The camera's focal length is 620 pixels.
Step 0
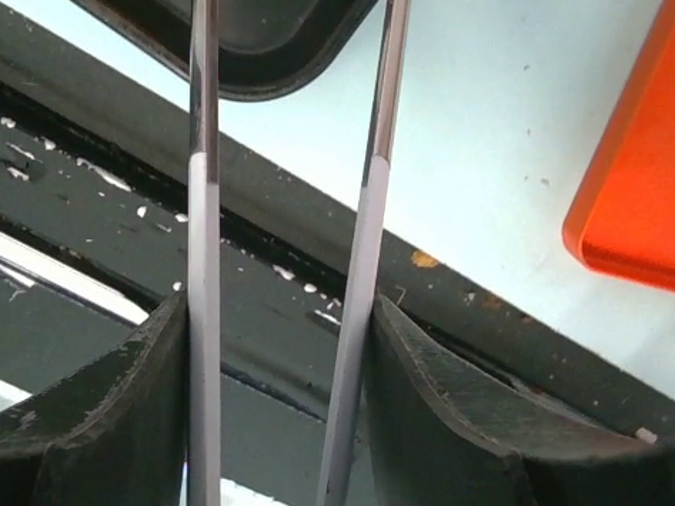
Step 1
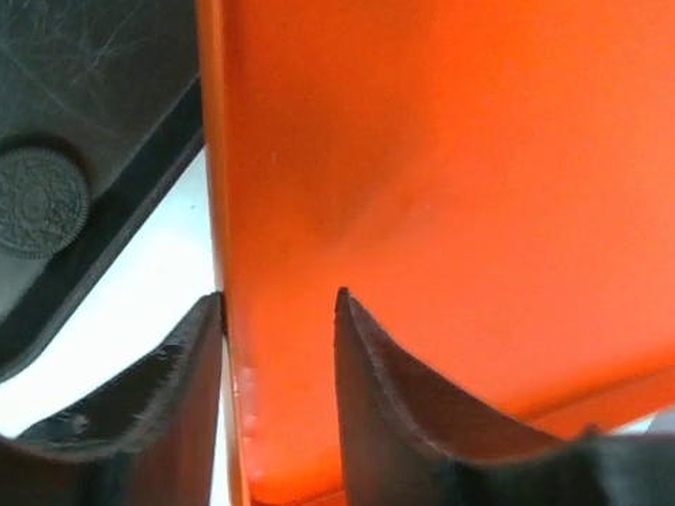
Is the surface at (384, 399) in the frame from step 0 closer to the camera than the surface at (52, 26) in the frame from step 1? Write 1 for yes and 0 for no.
1
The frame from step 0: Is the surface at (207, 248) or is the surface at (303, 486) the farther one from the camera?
The surface at (303, 486).
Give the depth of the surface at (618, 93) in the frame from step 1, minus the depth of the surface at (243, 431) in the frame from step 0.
-10.4 cm.
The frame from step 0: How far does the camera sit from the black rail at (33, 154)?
Roughly 24.4 cm.
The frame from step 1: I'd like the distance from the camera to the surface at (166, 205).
Roughly 27.7 cm.
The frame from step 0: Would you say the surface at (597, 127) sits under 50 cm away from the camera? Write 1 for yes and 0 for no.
1
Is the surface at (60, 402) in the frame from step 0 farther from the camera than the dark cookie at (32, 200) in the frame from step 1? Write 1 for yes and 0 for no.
0
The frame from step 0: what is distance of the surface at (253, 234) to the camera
Roughly 27.7 cm.
